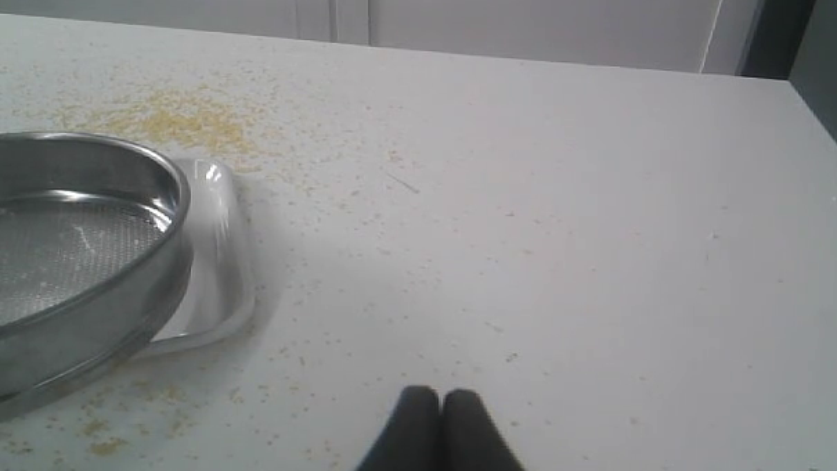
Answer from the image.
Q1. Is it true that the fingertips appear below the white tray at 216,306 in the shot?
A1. Yes.

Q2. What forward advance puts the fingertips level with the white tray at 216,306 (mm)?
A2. 244 millimeters ahead.

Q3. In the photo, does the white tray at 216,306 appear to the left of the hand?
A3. yes

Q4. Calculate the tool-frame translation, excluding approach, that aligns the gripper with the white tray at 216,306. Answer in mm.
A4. Move 120 millimeters left and 88 millimeters down.

